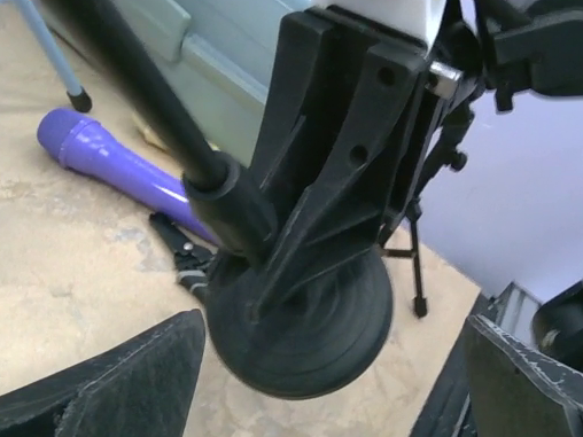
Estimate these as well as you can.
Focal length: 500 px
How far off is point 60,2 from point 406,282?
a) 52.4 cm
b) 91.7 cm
a)
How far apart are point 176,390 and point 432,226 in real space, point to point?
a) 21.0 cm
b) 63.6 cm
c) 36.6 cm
b)
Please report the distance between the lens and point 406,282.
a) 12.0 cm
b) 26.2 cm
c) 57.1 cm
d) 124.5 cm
c)
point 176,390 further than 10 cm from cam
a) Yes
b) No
a)
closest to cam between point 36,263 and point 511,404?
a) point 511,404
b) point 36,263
a)
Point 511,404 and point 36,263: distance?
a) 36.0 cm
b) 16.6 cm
a)
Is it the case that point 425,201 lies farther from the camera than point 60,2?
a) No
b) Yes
b)
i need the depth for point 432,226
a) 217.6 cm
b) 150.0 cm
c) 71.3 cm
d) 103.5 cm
c)
